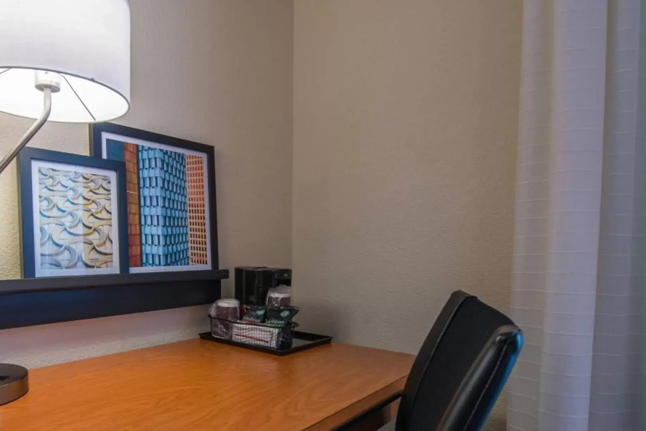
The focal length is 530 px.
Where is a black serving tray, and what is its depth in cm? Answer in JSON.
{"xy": [296, 346], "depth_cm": 115.3}
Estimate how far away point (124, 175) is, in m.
1.102
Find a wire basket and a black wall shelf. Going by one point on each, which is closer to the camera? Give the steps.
Wire basket: pixel (253, 332), depth ≈ 116.7 cm
Black wall shelf: pixel (15, 302), depth ≈ 95.1 cm
Depths: 95.1 < 116.7
Answer: black wall shelf
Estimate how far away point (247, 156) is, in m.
1.403
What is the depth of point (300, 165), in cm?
150.3
